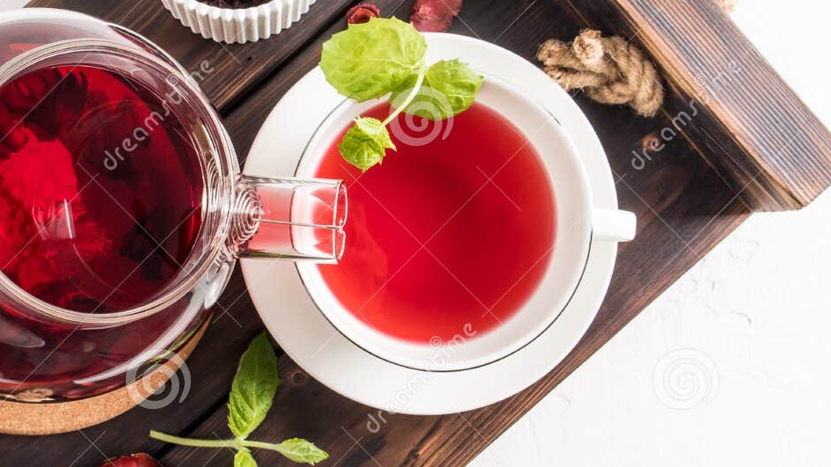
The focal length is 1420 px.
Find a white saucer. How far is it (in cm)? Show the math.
Pixel: (379, 371)
Endpoints: (339, 390), (536, 67)
Apparent span = sqrt((536 - 339)^2 + (390 - 67)^2) = 378 px
Actual span: about 15.2 cm
Distance = focal length * actual span / apparent span = 1420 * 15.2 / 378 = 57.1 cm
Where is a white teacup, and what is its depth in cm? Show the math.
Pixel: (557, 270)
Endpoints: (350, 340), (586, 174)
Apparent span = sqrt((586 - 350)^2 + (340 - 174)^2) = 289 px
Actual span: about 10.9 cm
Distance = focal length * actual span / apparent span = 1420 * 10.9 / 289 = 53.6 cm
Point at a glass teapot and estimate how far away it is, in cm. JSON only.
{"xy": [61, 210], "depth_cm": 45.9}
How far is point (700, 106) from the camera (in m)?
0.59
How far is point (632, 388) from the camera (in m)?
0.78
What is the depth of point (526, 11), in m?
0.62
